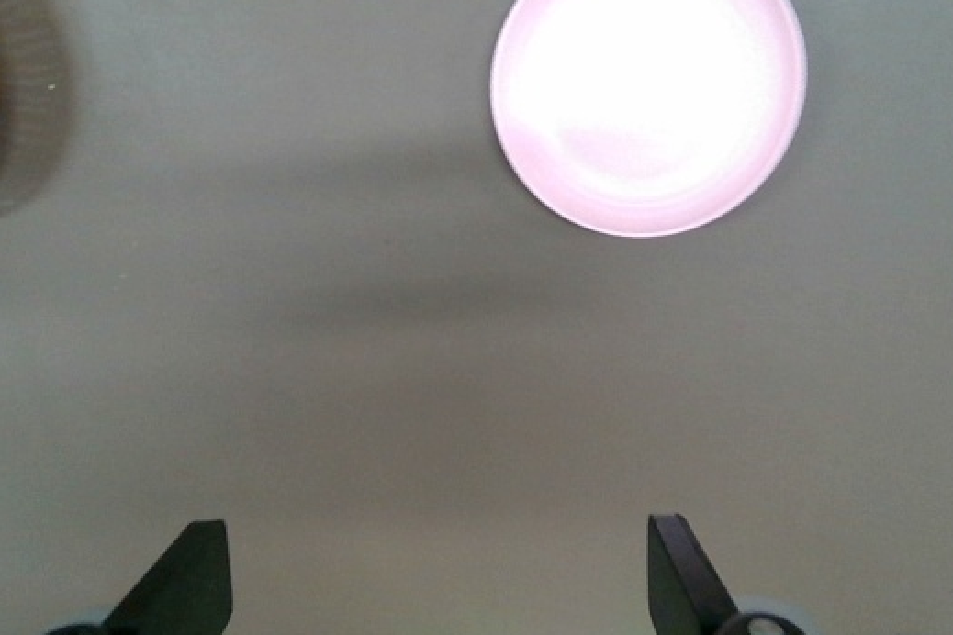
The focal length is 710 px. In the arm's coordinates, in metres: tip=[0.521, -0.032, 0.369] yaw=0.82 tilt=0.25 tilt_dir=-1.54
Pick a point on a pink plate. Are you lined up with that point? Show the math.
Pink plate: at (650, 79)
Going straight down, the gripper lands at: (554, 214)
Gap right in the picture ≈ 0.062 m
Gap up in the picture ≈ 0.091 m
Picture right, in the arm's axes = (cos(yaw), sin(yaw)) = (cos(0.82), sin(0.82)) = (0.682, 0.731)
Picture up, in the arm's axes = (-sin(yaw), cos(yaw)) = (-0.731, 0.682)
Move = gap right · picture right + gap up · picture up = 0.062 · (0.682, 0.731) + 0.091 · (-0.731, 0.682) = (-0.024, 0.107) m
Target = tip + move = (0.521, -0.032) + (-0.024, 0.107) = (0.497, 0.075) m
Length of the move = √((-0.024)² + 0.107²) = 0.110 m
Lined up (within 0.02 m)? 0.110 ≥ 0.02, so no
